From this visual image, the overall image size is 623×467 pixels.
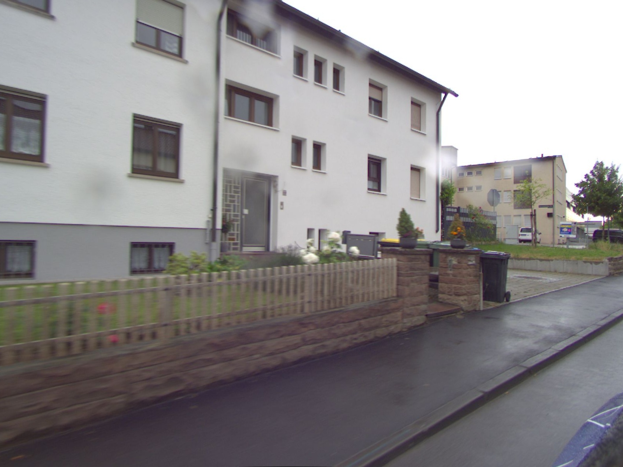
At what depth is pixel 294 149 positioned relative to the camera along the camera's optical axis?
12.4 m

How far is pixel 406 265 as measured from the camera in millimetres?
5280

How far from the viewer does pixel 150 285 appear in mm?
6111

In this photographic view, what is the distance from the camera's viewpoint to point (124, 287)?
224 inches

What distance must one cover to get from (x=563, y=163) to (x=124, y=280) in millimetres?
63549

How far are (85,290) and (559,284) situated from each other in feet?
34.7

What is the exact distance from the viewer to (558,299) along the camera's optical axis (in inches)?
312

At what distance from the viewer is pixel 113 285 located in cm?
575

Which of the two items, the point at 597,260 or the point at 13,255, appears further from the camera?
the point at 597,260

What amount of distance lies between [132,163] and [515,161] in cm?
5791

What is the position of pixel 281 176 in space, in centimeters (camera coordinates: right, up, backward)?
(-87, 159, -1113)

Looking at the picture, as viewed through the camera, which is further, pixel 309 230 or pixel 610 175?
pixel 610 175

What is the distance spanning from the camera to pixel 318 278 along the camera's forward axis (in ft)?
17.0

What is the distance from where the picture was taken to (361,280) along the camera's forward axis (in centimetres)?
556

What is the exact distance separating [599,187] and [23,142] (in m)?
31.3

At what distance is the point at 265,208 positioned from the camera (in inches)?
440

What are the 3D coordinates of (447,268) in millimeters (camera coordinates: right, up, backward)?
(2241, -563, -6564)

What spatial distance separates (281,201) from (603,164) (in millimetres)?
26005

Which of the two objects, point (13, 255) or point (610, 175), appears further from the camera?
point (610, 175)

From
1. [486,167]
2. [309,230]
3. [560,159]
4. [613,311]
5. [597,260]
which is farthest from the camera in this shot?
[486,167]

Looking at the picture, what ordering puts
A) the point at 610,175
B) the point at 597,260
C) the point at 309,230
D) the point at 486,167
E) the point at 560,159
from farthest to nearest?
the point at 486,167 → the point at 560,159 → the point at 610,175 → the point at 597,260 → the point at 309,230

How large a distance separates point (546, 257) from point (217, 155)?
11.9m

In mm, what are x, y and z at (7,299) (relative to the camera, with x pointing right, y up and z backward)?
(-3486, -725, -4240)
